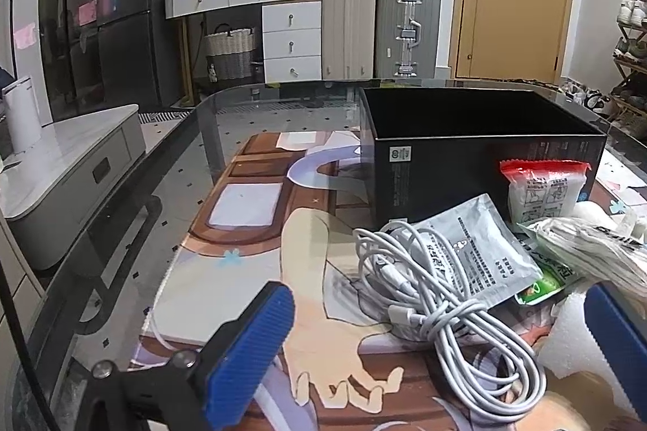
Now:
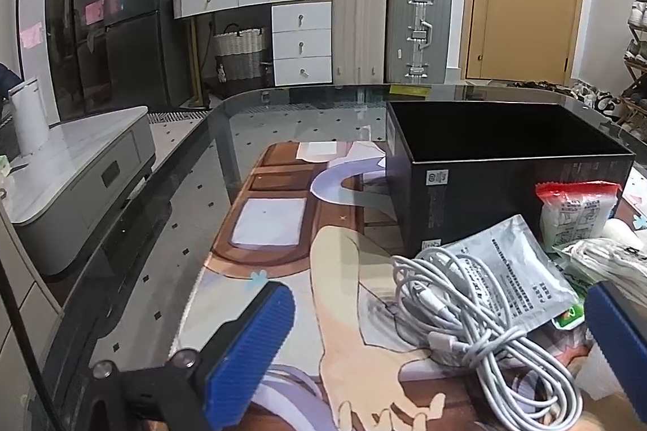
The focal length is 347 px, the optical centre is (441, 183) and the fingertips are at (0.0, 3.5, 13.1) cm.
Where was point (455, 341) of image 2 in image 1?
[413, 313]
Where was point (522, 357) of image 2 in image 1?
[484, 333]
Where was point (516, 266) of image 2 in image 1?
[480, 242]
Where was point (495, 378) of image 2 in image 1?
[452, 352]
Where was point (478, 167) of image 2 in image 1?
[442, 144]
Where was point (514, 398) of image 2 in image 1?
[473, 374]
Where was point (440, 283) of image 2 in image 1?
[400, 256]
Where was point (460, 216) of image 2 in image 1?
[426, 195]
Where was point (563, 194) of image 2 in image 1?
[528, 172]
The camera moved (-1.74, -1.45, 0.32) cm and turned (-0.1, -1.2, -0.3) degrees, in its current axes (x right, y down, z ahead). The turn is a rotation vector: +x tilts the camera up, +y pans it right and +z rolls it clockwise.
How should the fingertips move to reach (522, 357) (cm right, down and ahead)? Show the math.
Same point in image 1: (484, 333)
Lens distortion: too large to triangulate
Depth by eye ≈ 14.9 cm
Right of the camera ≈ 3.9 cm
Down from the camera ≈ 8.4 cm
Offset = (right, down, depth) - fingertips = (3.9, 8.4, 14.9) - (0.0, 3.5, 13.1) = (3.9, 4.9, 1.8) cm
Between the fingers? no
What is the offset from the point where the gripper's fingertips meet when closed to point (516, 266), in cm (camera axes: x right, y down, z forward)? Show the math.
Same point in image 1: (480, 242)
Lens distortion: too large to triangulate
Depth by eye ≈ 19.5 cm
Right of the camera ≈ 4.4 cm
Down from the camera ≈ 4.9 cm
Offset = (right, down, depth) - fingertips = (4.4, 4.9, 19.5) - (0.0, 3.5, 13.1) = (4.4, 1.4, 6.4) cm
Between the fingers? no
